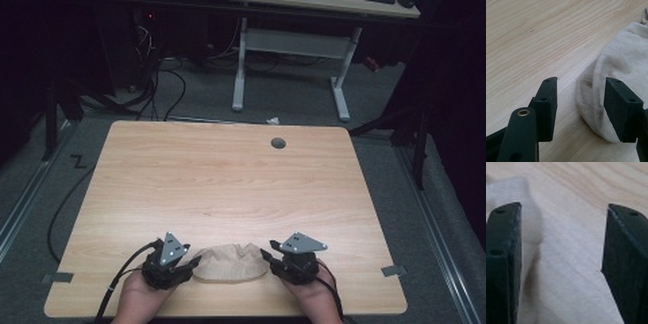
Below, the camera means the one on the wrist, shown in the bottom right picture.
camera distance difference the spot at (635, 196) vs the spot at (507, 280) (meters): 0.101
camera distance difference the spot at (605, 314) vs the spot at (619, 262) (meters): 0.048
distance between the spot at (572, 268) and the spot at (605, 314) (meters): 0.024
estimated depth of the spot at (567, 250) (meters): 0.152
